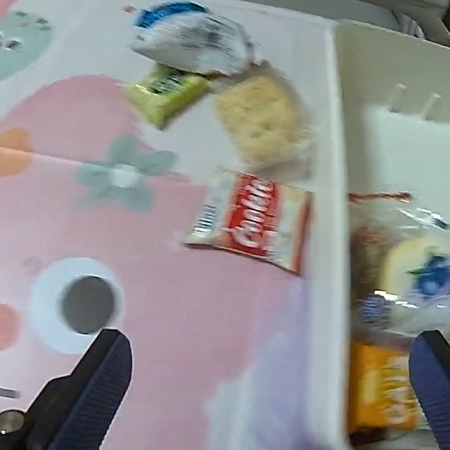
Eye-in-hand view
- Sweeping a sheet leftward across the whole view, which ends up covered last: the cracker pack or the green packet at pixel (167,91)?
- the green packet
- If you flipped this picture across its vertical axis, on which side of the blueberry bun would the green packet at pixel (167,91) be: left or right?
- right
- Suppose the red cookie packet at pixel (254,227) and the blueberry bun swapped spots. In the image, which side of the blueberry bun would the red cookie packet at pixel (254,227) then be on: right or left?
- right
